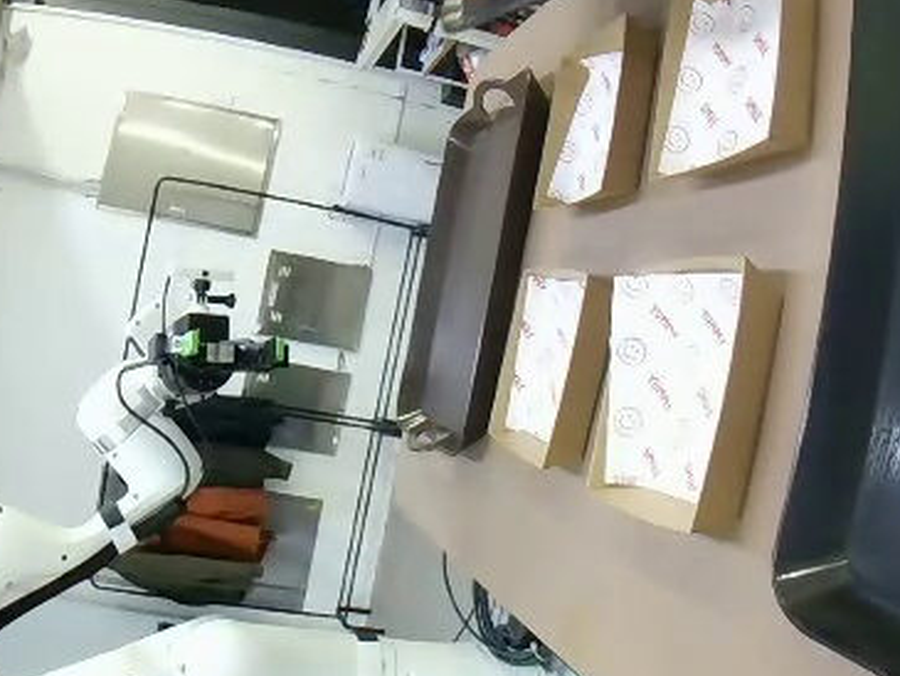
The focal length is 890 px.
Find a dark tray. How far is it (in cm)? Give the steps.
Position in the image: (462, 287)
Endpoints: (438, 447), (505, 83)
Apparent size = √((505 − 438)² + (447 − 83)²) = 370 px
Actual size ≈ 40.5 cm
Distance from the camera = focal length × actual size ÷ apparent size = 890 × 40.5 ÷ 370 = 97.4 cm
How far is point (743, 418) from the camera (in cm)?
44.0
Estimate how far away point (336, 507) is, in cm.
443.8
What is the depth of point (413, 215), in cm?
441.8
